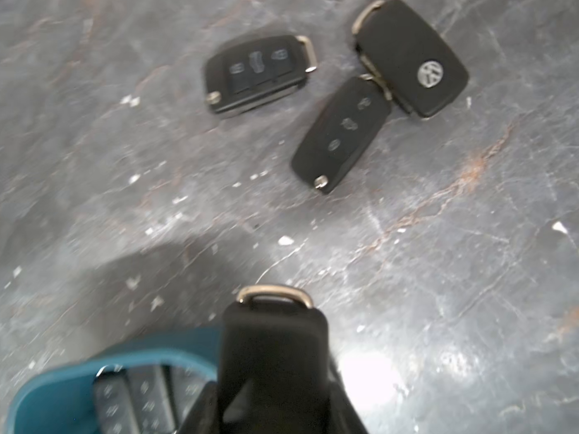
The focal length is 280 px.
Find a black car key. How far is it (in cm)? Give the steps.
Position in the image: (403, 50)
Opposite edges: (365, 8), (449, 103)
Size in the image = √((449 - 365)² + (103 - 8)²) = 127 px
True size ≈ 7.0 cm
Distance from the camera = focal length × true size / size in the image = 280 × 7.0 / 127 = 15.4 cm
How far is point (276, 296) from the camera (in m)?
0.088
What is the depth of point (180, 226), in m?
0.203
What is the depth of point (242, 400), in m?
0.082
